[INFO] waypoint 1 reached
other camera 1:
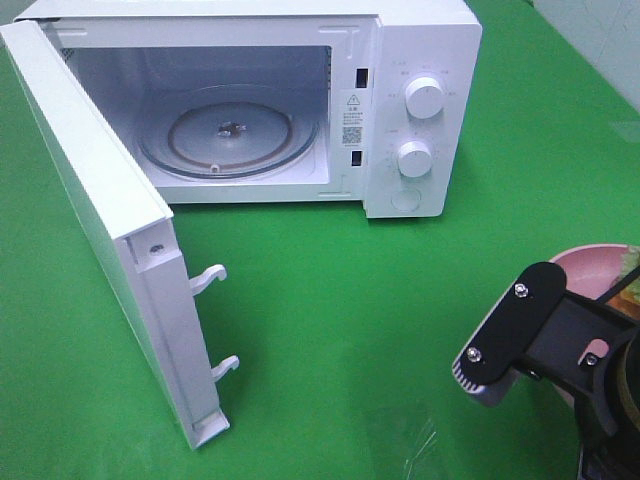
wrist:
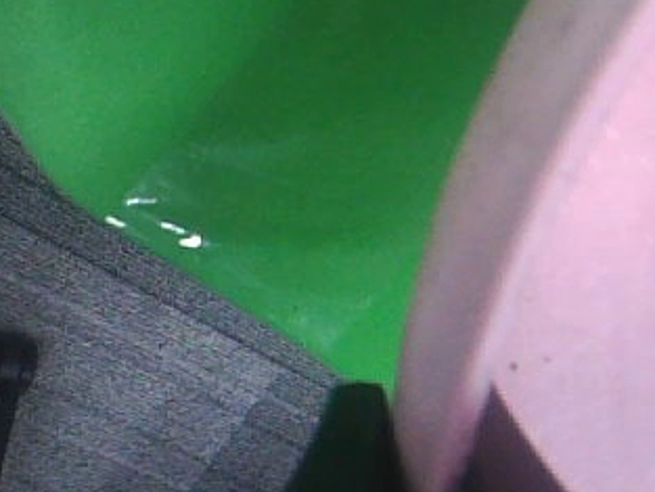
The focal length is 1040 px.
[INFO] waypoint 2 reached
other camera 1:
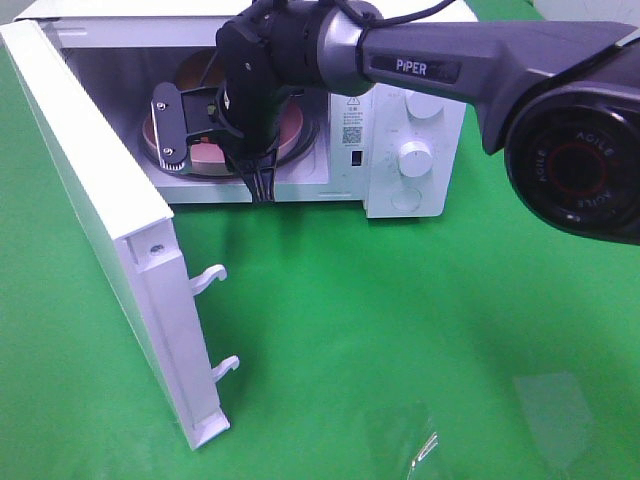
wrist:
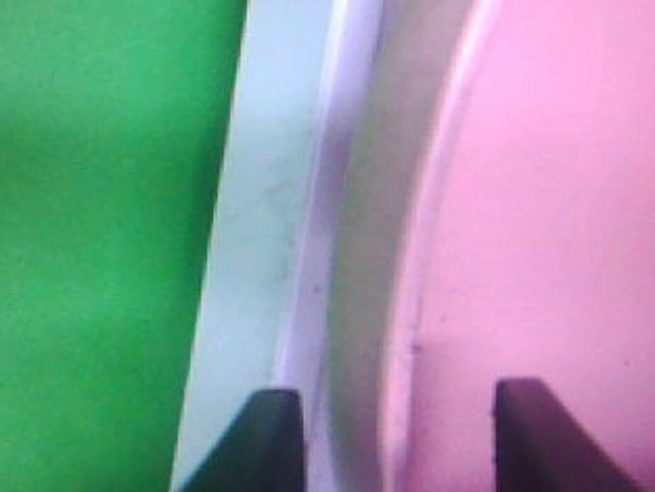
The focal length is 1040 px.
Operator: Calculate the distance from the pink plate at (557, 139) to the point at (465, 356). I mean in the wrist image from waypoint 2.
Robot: Roughly 4 cm
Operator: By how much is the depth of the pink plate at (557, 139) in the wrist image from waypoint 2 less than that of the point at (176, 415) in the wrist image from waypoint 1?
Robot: 86 cm
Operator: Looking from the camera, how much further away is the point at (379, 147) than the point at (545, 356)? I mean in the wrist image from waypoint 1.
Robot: Roughly 9 cm
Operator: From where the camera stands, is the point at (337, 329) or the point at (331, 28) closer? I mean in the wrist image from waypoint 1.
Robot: The point at (331, 28)
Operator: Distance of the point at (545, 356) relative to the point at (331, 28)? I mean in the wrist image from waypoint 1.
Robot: Roughly 10 cm
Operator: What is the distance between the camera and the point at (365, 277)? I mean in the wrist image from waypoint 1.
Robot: Roughly 23 cm
